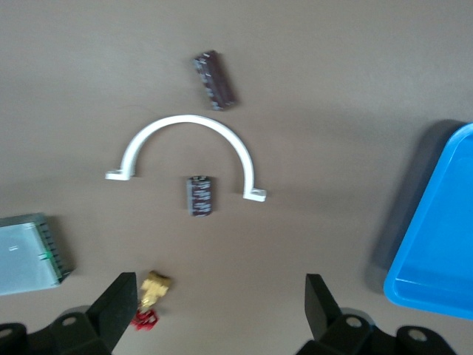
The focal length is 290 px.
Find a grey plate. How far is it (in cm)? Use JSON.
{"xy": [26, 253], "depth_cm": 36.9}
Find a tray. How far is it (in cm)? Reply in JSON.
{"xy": [443, 244], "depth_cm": 40.4}
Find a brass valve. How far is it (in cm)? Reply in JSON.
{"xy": [152, 296], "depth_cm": 40.5}
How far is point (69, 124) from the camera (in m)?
0.357
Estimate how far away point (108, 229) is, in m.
0.401
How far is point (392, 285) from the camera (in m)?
0.390
